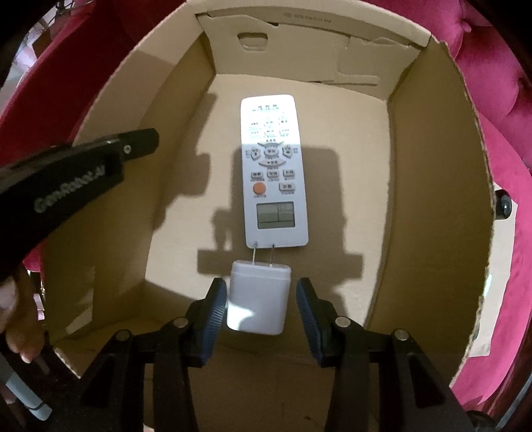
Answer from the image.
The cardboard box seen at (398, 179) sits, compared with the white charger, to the right in the photo.
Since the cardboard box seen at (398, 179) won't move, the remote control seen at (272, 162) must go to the right in the image to meet it.
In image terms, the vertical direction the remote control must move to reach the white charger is down.
